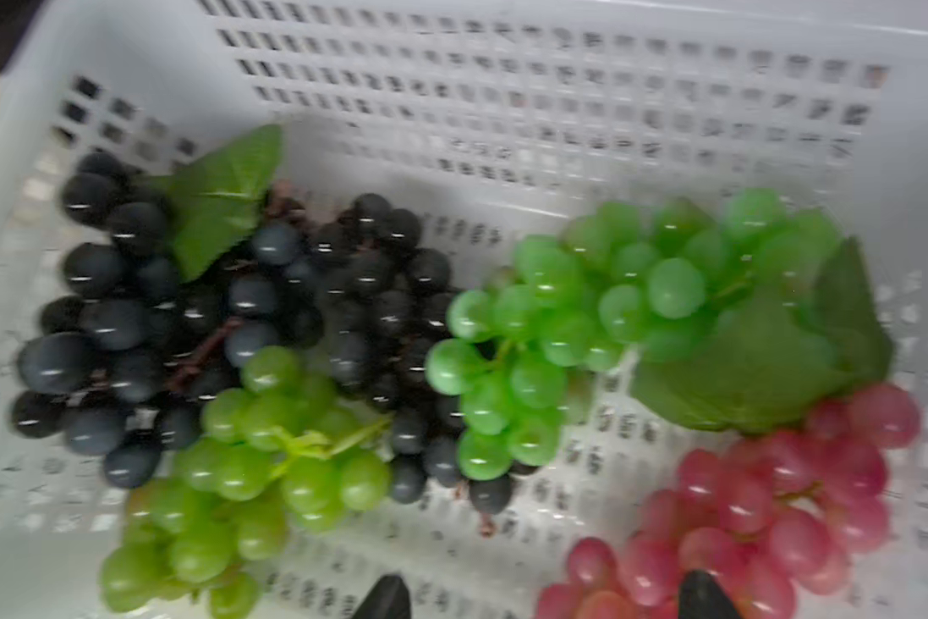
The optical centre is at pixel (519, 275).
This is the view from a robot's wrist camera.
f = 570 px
Prompt: how far is the green leaf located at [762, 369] from the camera along each axis (x right, y down, z forward)? give three numbers in mm.
Response: (70, 26, 174)

